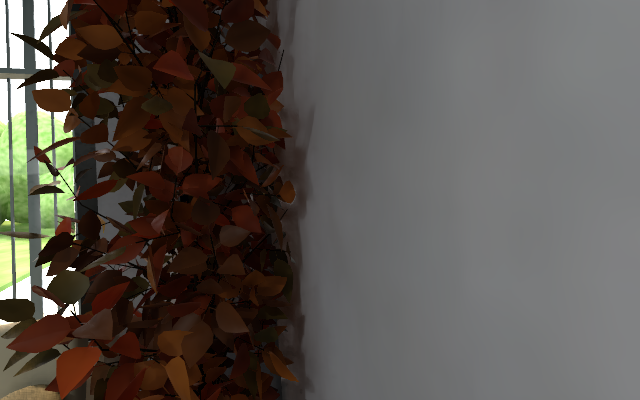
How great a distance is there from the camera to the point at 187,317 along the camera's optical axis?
2.405 ft

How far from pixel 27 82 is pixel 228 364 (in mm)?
939

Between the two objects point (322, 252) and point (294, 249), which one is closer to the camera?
point (322, 252)

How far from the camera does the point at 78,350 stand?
21.74 inches

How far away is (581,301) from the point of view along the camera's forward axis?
0.561 feet

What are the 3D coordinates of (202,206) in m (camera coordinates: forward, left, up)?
(0.678, 0.239, -0.013)

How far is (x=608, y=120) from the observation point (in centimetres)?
15.4

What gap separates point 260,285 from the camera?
2.849 feet

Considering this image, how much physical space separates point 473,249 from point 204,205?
21.89 inches

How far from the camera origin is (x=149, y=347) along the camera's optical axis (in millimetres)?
857

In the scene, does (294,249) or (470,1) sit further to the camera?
(294,249)

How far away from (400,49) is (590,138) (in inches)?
8.39

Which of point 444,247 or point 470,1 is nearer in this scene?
point 470,1

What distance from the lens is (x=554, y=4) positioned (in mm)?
175

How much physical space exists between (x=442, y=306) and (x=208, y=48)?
1.030 metres

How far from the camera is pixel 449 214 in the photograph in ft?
0.890

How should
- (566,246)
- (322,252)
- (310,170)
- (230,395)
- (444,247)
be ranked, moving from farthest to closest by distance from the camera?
(230,395) > (310,170) > (322,252) > (444,247) > (566,246)

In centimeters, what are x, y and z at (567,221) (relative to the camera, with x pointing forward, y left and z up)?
(17.6, -13.1, -1.1)

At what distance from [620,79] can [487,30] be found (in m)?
0.096

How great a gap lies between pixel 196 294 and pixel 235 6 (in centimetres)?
59.3

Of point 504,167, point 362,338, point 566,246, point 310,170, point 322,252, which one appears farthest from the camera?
point 310,170

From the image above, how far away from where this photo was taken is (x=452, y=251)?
0.887 feet

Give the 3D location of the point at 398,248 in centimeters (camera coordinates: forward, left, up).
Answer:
(36.0, -8.5, -5.2)
